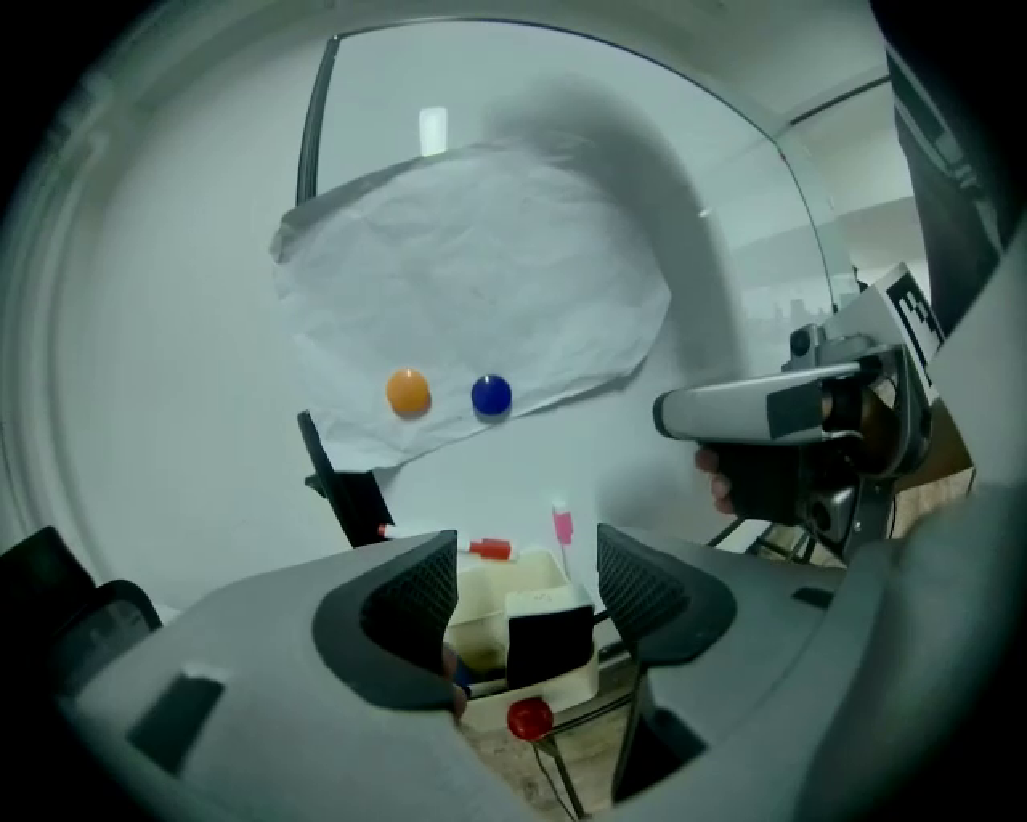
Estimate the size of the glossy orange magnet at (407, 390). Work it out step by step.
Real size ≈ 3.2 cm
Edges: (403, 369), (412, 415)
Size in pixels = sqrt((412 - 403)^2 + (415 - 369)^2) = 47 px
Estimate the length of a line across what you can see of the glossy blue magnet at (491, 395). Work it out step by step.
Real size ≈ 3.0 cm
Edges: (491, 374), (491, 416)
Size in pixels = 416 - 374 = 42 px
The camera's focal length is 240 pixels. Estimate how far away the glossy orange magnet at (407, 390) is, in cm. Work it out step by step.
Depth = focal length * real size / size in pixels = 240 * 3.2 / 47 = 16.3 cm
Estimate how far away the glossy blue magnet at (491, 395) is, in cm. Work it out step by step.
Depth = focal length * real size / size in pixels = 240 * 3.0 / 42 = 17.1 cm
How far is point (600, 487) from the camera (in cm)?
21.1
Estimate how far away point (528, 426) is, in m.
0.188
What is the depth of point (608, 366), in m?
0.185
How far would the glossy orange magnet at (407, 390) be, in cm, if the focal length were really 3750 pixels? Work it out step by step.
Depth = focal length * real size / size in pixels = 3750 * 3.2 / 47 = 255.3 cm
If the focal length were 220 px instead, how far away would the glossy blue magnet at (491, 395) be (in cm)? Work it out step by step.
Depth = focal length * real size / size in pixels = 220 * 3.0 / 42 = 15.7 cm
